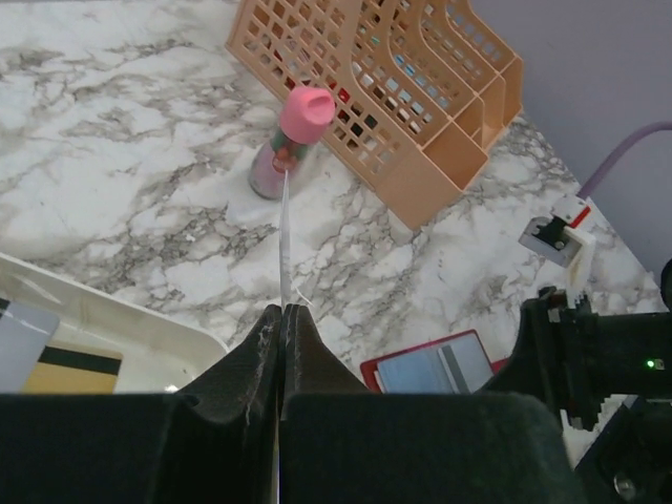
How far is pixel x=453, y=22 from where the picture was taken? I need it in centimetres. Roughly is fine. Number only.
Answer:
68
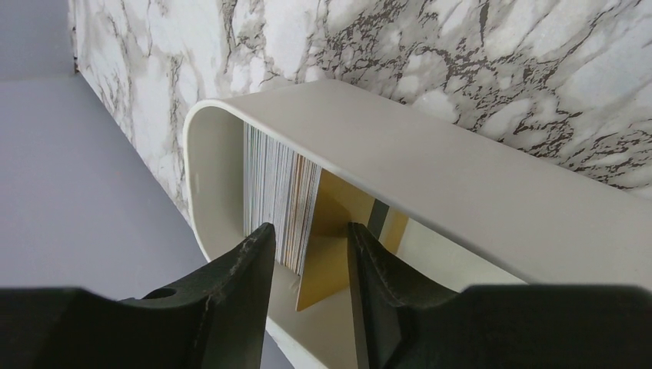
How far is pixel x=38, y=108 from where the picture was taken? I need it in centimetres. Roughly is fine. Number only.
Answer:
41
